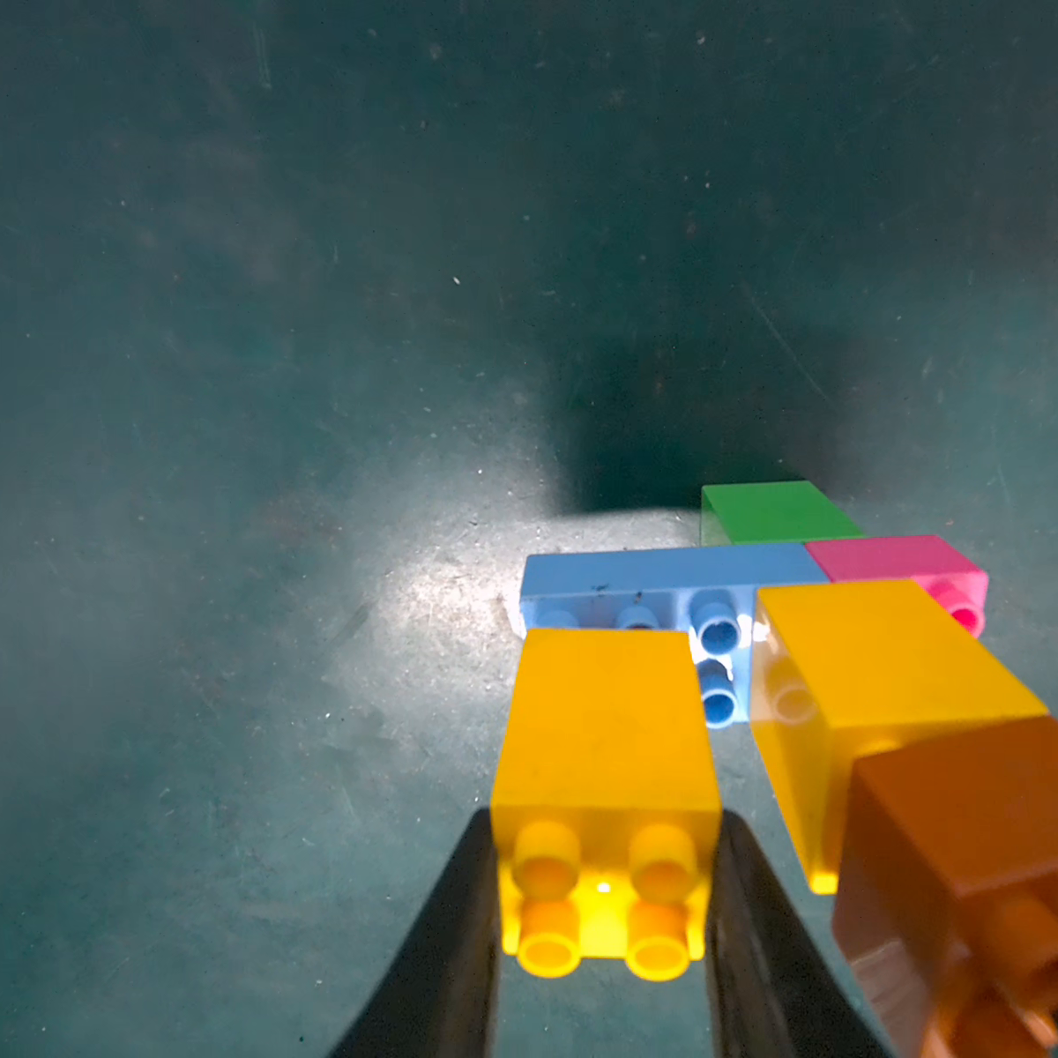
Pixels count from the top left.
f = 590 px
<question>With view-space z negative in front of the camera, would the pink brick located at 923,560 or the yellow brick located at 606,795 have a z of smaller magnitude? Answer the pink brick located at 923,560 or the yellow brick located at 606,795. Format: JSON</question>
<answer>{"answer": "the yellow brick"}</answer>
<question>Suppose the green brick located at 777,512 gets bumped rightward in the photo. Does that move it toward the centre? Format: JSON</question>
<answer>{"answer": "no"}</answer>
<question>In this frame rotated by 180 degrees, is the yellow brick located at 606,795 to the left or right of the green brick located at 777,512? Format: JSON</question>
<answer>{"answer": "right"}</answer>
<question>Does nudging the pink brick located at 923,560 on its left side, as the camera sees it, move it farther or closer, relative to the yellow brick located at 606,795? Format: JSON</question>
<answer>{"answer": "farther"}</answer>
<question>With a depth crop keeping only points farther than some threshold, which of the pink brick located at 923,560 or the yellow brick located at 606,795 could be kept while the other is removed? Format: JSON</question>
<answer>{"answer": "the pink brick"}</answer>
